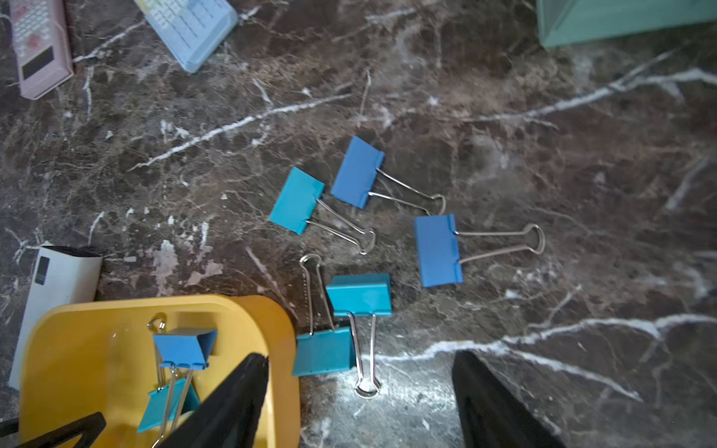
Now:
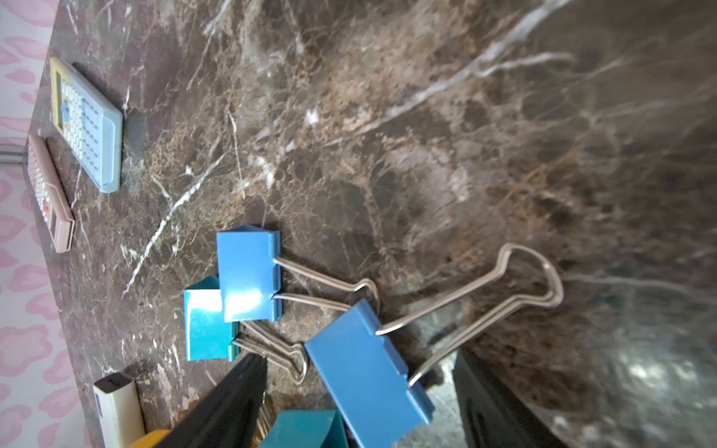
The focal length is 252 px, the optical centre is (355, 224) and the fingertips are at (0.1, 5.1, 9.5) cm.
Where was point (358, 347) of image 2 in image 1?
[439, 234]
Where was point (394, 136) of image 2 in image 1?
[479, 128]
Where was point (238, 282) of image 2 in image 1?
[351, 172]
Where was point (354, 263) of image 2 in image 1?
[433, 185]
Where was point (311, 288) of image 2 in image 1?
[394, 193]
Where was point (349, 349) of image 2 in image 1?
[434, 233]
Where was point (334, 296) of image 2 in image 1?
[411, 201]
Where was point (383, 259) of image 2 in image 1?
[452, 186]
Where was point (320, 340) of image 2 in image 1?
[420, 221]
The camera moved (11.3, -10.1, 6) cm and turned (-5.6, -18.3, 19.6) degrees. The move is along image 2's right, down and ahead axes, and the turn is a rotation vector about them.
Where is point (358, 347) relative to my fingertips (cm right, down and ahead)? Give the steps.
In image 1: (439, 234)
Lens distortion: small
Without the rotation = (439, 234) rotated by (5.6, 18.3, -19.6) degrees = (536, 159)
Disparity in y = 159 − 347 = -188 px
Pixels from centre = 159 − 224 = -65 px
Depth = (focal length × move down − pixels from centre × move ahead) ÷ disparity = (252 × (-10.1) − (-65) × 6) ÷ (-188) = (-2545.2 − (-390)) ÷ (-188) = -2155.2 ÷ (-188) = 11.5 cm
Right of the camera ≈ 0.1 cm
Down from the camera ≈ 5.2 cm
Offset = (right, down, depth) − fingertips = (0.1, 5.2, 11.5) − (0.1, 5.1, 9.5) = (0.0, 0.1, 2.0) cm
Between the fingers? no
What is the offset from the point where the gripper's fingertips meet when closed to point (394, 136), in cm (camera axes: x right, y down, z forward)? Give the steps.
In image 1: (479, 128)
Lens distortion: small
Without the rotation = (479, 128) rotated by (5.6, 18.3, -19.6) degrees = (551, 8)
Disparity in x = 551 − 394 = 157 px
Pixels from centre = 551 − 355 = 196 px
Depth = (focal length × move right − pixels from centre × move ahead) ÷ disparity = (252 × 11.3 − 196 × 6) ÷ 157 = (2847.6 − 1176) ÷ 157 = 1671.6 ÷ 157 = 10.6 cm
Right of the camera ≈ 1.7 cm
Down from the camera ≈ -3.5 cm
Offset = (right, down, depth) − fingertips = (1.7, -3.5, 10.6) − (0.1, 5.1, 9.5) = (1.6, -8.6, 1.1) cm
Between the fingers? no
